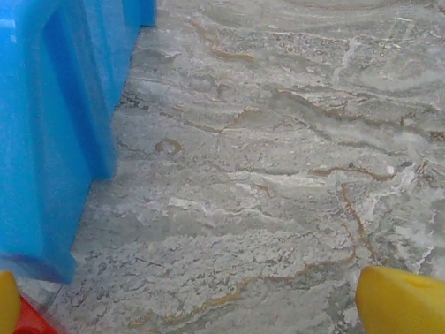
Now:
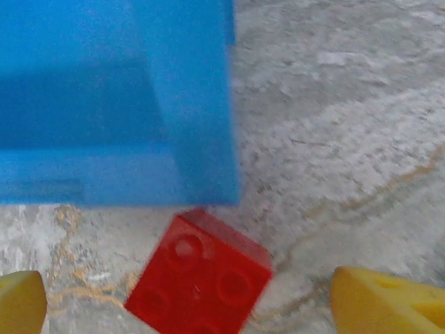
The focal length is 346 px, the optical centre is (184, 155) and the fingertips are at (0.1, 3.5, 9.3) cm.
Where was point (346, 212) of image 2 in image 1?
[166, 326]
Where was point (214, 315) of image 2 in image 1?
out of view
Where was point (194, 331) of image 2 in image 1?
out of view
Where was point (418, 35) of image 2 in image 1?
[239, 198]
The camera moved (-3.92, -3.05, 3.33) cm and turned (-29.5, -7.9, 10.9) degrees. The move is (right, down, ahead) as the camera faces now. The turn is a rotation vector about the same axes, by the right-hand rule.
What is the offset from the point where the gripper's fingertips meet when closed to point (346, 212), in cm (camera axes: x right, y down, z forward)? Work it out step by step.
Match in image 1: (166, 326)
Lens distortion: small
Corrected for the turn = (166, 326) rotated by (29.5, 7.9, -10.9) degrees = (227, 133)
Shift in x = 227 - 346 = -119 px
Pixels from centre = 227 - 184 = 43 px
Depth = (focal length * move right - pixels from centre * move ahead) / shift = (346 * (-3.92) - 43 * 3.33) / (-119) = (-1356.32 - 143.19) / (-119) = -1499.51 / (-119) = 12.6 cm
Right of the camera = (x - centre x) * depth / focal length = (346 - 184) * 12.6 / 346 = 5.9 cm
Down from the camera = (y - centre y) * depth / focal length = (212 - 155) * 12.6 / 346 = 2.1 cm
Offset = (right, down, depth) - fingertips = (5.9, 2.1, 12.6) - (0.1, 3.5, 9.3) = (5.8, -1.4, 3.3) cm
Between the fingers? no
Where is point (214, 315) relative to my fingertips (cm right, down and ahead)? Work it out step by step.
Match in image 1: out of view, so can't triangulate
Depth by eye: about 9.3 cm
Right of the camera = (x - centre x) * depth / focal length = (214 - 184) * 9.3 / 346 = 0.8 cm
Down from the camera = (y - centre y) * depth / focal length = (315 - 155) * 9.3 / 346 = 4.3 cm
Offset = (right, down, depth) - fingertips = (0.8, 4.3, 9.3) - (0.1, 3.5, 9.3) = (0.7, 0.8, 0.0) cm
Between the fingers? yes
